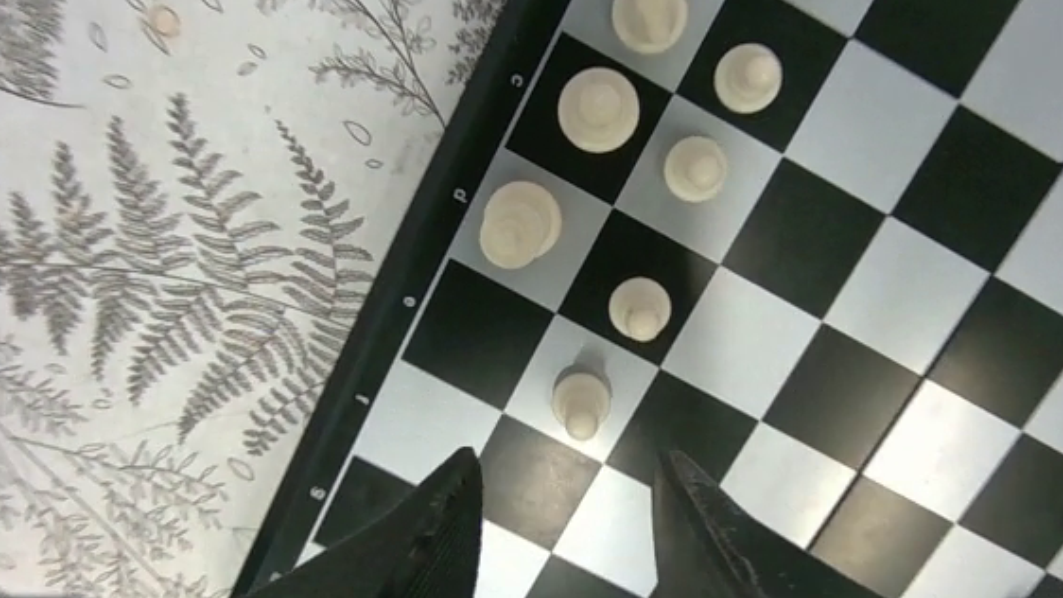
width (the pawn at column 746, row 67) (centimeters): 1.6
the pawn at column 746, row 67 distance to camera (centimeters): 19.4
estimated 3D distance, the board at column 1041, row 190 to the pawn at column 746, row 67 (centimeters): 8.3
